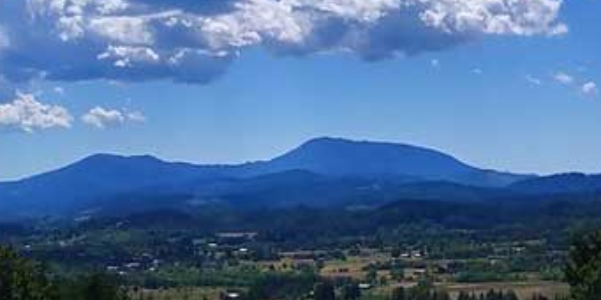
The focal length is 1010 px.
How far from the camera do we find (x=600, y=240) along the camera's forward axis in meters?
32.9

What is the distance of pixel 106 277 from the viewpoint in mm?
51420

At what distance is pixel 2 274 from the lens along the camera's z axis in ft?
114

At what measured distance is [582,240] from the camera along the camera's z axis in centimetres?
4491

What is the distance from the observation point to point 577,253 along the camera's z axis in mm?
43951

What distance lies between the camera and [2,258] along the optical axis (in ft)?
117

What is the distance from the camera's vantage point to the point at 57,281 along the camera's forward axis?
53.8m
